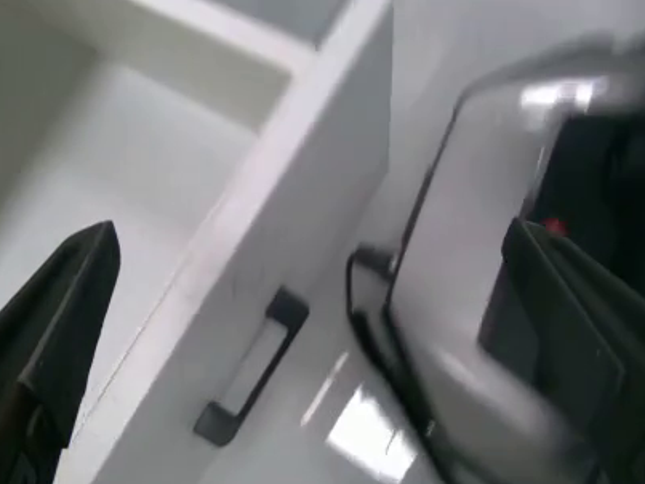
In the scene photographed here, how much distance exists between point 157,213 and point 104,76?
0.435 ft

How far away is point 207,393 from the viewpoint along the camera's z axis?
28.0cm

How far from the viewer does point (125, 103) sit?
43.1 cm

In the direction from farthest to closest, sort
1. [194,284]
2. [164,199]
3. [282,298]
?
[164,199] > [282,298] > [194,284]

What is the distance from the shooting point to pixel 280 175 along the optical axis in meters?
0.224

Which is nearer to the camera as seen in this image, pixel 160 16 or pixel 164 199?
pixel 160 16

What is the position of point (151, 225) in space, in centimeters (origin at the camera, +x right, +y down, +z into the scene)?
(-13.7, -1.3, 40.9)

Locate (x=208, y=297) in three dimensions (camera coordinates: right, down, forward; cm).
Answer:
(-4.7, 2.2, 21.0)

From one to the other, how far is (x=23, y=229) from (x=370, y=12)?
338 millimetres

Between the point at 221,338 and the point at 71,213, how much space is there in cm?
24.3

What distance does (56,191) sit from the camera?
42.5 centimetres

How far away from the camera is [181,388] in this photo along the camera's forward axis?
23.7 cm

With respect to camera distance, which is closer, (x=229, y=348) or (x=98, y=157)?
(x=229, y=348)

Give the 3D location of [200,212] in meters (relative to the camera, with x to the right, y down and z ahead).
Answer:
(-0.096, -0.023, 0.405)

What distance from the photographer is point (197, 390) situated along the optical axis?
0.262 meters

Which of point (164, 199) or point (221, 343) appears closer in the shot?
point (221, 343)

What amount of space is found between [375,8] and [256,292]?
0.146 meters

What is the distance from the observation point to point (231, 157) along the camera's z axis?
0.409 meters

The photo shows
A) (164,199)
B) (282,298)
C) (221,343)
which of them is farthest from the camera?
(164,199)

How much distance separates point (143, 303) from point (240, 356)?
0.133 meters

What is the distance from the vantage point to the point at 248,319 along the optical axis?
0.280 metres

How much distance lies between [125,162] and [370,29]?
25.6cm

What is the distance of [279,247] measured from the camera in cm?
27.0
